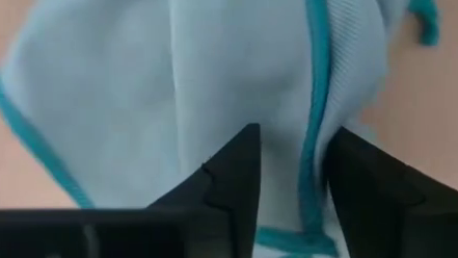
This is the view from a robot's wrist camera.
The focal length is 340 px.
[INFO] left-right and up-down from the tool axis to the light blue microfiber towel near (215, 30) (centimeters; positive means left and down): (2.7, -3.2)
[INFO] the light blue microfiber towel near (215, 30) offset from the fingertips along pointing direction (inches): 0.8
